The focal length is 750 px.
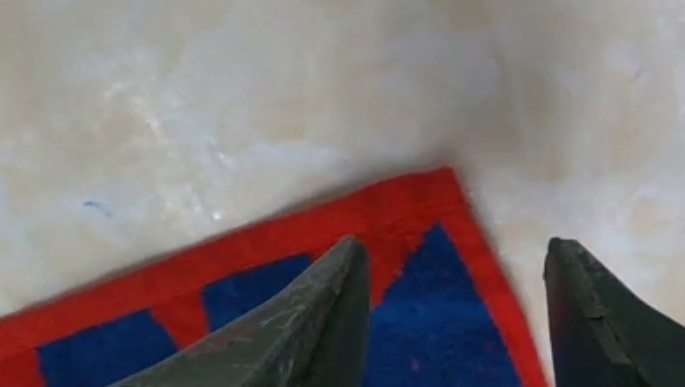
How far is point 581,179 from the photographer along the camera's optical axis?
0.517 ft

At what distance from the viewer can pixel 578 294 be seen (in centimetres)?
10.6

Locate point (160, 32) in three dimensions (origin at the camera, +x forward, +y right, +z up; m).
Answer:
(0.164, -0.037, 0.034)

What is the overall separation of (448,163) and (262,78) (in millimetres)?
44

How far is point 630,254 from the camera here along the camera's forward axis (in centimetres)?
16.3

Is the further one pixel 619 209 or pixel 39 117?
pixel 39 117

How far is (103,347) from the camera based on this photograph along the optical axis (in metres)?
0.206

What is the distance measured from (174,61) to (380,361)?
0.086 meters

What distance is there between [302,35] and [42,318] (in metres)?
0.103

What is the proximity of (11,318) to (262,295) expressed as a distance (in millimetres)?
68

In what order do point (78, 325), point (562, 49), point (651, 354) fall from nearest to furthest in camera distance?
point (651, 354) < point (562, 49) < point (78, 325)

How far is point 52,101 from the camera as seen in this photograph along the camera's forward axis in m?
0.178

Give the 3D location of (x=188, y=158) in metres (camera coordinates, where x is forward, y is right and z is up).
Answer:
(0.177, -0.033, 0.008)

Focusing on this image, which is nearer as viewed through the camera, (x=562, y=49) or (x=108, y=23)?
(x=562, y=49)

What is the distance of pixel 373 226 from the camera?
17.3 centimetres

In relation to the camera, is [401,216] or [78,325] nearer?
[401,216]

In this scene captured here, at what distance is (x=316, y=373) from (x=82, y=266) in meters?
0.118

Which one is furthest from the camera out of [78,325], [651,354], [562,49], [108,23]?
[78,325]

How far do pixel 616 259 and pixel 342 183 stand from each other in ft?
0.212

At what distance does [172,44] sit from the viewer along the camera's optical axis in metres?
0.165

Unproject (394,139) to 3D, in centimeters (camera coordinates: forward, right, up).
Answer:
(16.3, 1.2, 1.2)

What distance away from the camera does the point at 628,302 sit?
0.337ft

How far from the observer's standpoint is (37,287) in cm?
20.3
